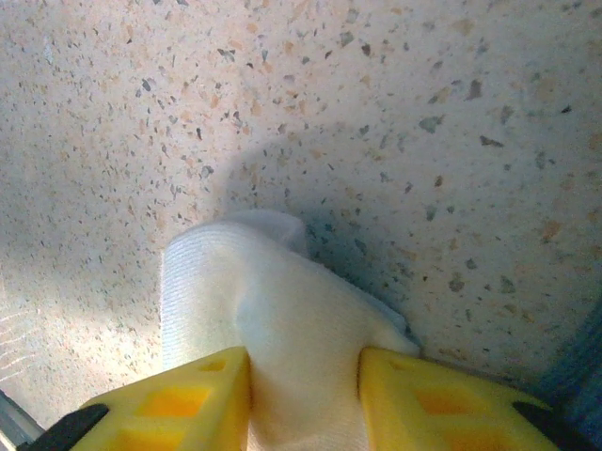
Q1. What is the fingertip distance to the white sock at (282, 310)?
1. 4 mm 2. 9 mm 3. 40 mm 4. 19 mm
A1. 4.

